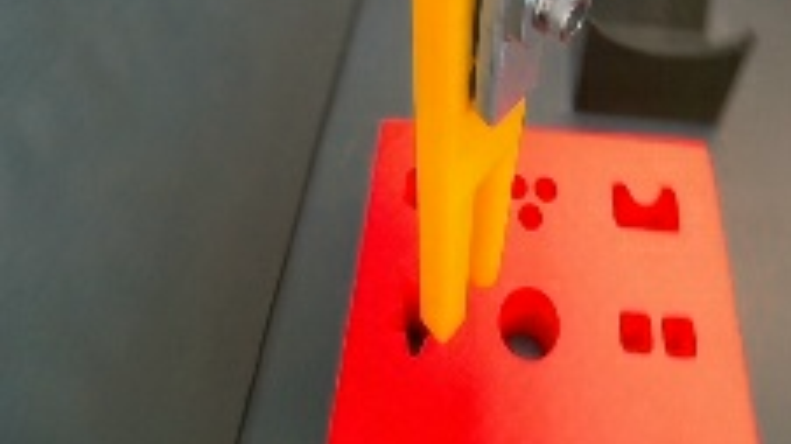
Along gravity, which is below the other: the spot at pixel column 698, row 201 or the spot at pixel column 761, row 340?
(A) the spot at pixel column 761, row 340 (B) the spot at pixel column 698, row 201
A

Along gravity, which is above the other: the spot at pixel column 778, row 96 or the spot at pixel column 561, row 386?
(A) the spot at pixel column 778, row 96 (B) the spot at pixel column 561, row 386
B

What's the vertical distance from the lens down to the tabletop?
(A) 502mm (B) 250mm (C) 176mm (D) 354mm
D

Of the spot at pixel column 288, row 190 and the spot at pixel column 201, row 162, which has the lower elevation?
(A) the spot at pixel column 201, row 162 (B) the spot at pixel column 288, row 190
B

